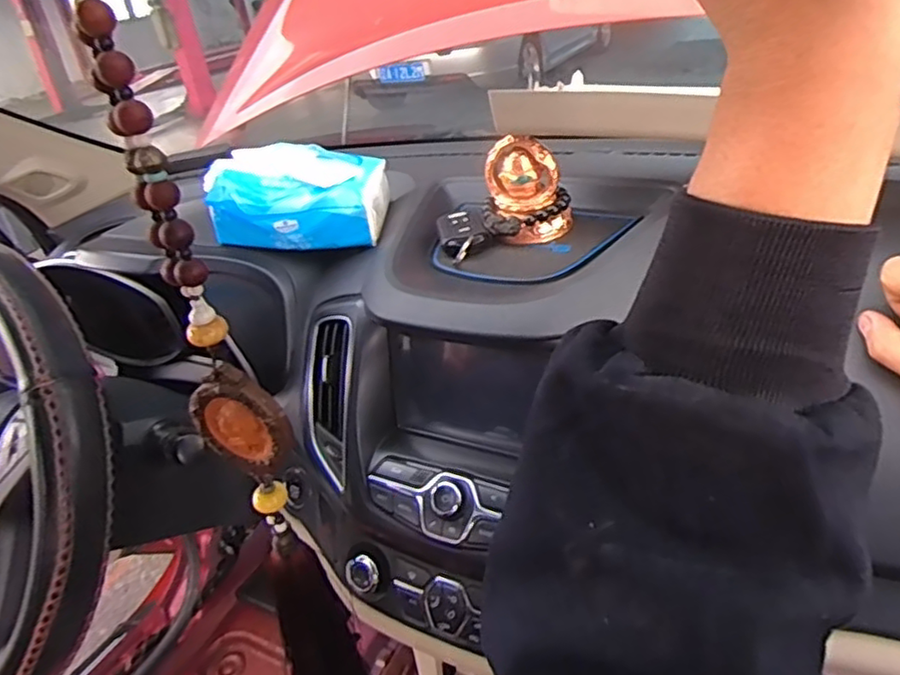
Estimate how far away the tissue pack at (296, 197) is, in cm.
63.0
